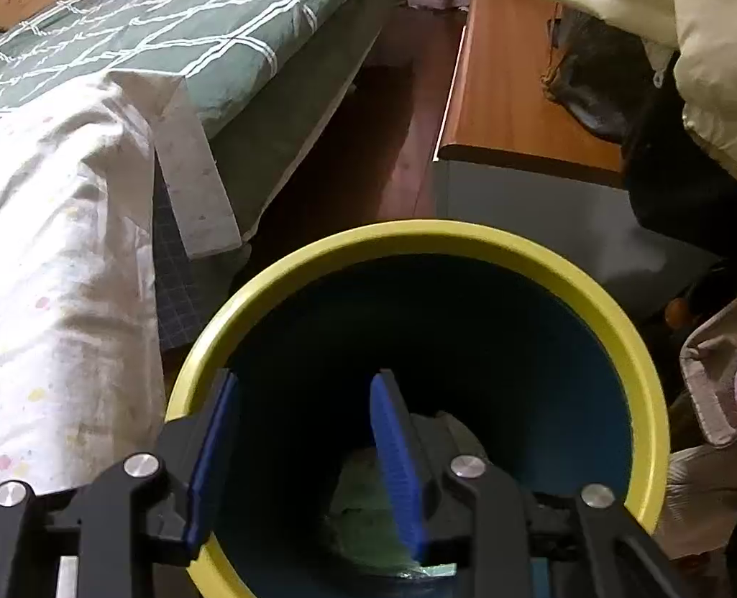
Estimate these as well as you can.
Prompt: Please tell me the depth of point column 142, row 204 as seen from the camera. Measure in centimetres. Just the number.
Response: 30.1

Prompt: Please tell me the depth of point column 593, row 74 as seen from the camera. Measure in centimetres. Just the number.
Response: 45.0

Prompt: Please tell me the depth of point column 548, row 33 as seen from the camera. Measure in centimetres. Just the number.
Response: 69.7

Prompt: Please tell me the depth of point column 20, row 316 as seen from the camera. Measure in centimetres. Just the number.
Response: 17.2

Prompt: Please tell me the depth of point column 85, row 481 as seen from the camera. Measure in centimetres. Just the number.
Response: 13.6

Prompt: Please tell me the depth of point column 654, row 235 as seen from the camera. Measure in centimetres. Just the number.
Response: 49.2

